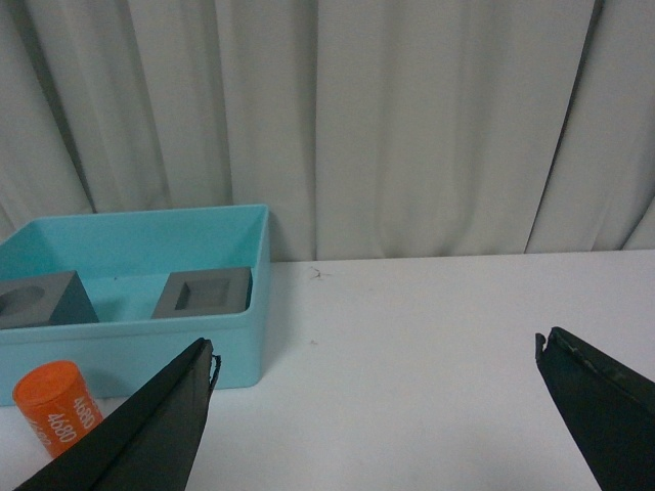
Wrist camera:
distance camera the blue box near (122, 348)
36.5 cm.
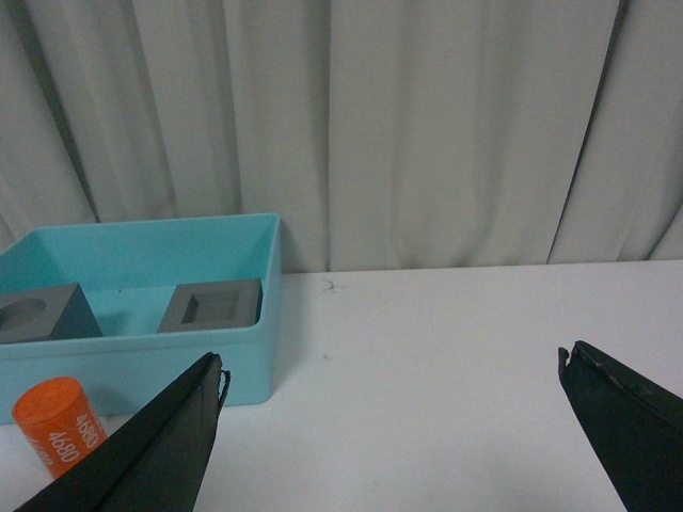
distance camera the point at (513, 130)
50.3 cm.
